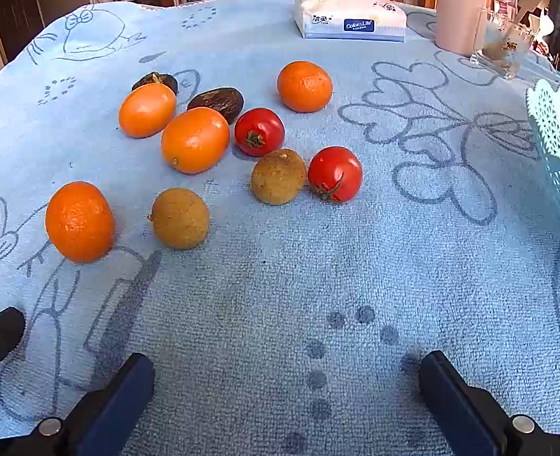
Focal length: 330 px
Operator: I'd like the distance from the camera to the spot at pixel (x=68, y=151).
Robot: 219mm
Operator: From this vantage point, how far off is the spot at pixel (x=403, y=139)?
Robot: 194mm
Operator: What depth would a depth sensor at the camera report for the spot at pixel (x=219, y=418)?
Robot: 92mm
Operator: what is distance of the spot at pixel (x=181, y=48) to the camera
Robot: 343mm
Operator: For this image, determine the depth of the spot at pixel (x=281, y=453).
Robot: 83mm
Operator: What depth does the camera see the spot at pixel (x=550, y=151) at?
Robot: 113mm
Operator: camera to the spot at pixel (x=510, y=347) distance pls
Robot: 102mm
